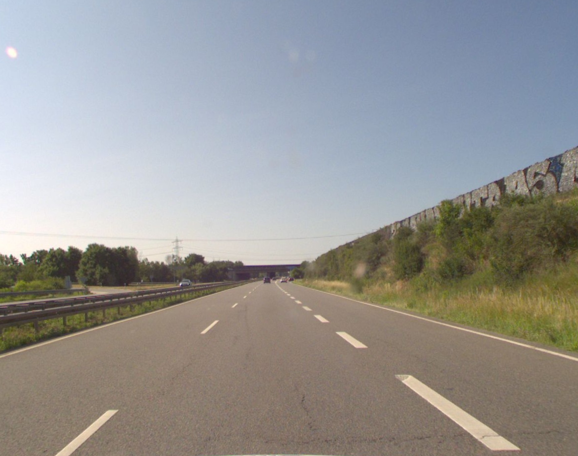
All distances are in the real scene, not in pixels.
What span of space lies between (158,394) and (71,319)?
1365 centimetres

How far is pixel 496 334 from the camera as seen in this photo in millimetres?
12303

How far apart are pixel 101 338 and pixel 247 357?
559 centimetres

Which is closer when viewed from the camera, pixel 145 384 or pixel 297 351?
pixel 145 384

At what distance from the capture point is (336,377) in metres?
7.18

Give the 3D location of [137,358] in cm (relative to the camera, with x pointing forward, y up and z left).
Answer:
(923, -256, 303)

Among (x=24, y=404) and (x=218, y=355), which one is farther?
(x=218, y=355)

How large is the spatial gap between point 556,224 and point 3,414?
19.8m

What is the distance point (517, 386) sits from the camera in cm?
644

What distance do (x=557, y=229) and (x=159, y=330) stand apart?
15263mm

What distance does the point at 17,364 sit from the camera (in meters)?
8.81

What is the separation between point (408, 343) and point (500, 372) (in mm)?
3429

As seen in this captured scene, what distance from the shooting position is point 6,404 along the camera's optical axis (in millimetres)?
5677

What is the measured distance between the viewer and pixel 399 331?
1328 centimetres

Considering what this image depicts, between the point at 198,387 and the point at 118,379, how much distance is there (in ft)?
5.10

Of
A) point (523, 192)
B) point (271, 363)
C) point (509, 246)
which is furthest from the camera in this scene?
point (523, 192)

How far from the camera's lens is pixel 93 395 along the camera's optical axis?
6053mm

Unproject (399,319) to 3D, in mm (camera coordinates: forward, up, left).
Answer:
(17003, -3219, -3861)

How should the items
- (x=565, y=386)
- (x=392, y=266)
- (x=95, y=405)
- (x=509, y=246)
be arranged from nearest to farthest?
(x=95, y=405)
(x=565, y=386)
(x=509, y=246)
(x=392, y=266)

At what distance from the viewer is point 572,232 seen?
20220 mm

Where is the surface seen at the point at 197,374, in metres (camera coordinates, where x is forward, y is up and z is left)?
(7.41, -2.31, 1.46)

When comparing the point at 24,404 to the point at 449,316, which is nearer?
the point at 24,404

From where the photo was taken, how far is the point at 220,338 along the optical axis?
1207cm
